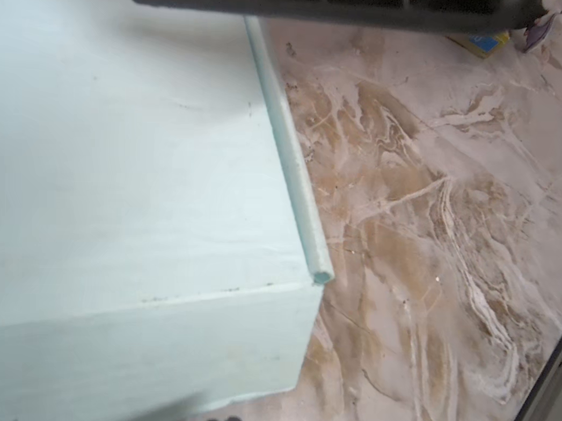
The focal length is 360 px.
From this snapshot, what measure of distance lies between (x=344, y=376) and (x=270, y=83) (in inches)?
4.21

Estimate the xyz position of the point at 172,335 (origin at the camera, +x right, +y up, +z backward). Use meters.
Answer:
(-0.028, -0.030, -0.086)

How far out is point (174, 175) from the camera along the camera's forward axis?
97mm

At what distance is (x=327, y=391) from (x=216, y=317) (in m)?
0.07

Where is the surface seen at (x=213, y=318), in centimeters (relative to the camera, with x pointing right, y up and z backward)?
(-1.8, -2.7, -9.1)

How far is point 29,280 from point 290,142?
0.271 ft

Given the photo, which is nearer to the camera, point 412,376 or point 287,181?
point 287,181

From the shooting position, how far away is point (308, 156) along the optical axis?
18.3 cm

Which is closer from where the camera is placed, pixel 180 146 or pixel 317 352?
pixel 180 146

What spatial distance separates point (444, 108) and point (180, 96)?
0.21 metres

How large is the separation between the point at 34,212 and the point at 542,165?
12.70 inches

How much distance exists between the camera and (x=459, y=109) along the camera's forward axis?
0.27 meters

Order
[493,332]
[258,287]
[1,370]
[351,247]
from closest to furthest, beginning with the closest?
[1,370], [258,287], [351,247], [493,332]

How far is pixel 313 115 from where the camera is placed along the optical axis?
0.20 m

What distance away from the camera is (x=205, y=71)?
117 mm

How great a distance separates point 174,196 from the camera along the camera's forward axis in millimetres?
94

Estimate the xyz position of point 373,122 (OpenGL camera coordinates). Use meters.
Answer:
(0.050, 0.045, -0.220)

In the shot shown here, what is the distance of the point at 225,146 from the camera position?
109mm

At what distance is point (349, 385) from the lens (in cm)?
14.5

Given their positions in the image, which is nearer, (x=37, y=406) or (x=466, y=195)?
(x=37, y=406)

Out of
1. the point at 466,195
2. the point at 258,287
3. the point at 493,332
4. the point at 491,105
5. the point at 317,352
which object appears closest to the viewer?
the point at 258,287

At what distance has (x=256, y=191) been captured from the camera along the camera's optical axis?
0.11 metres

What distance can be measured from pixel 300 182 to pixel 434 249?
11.6cm
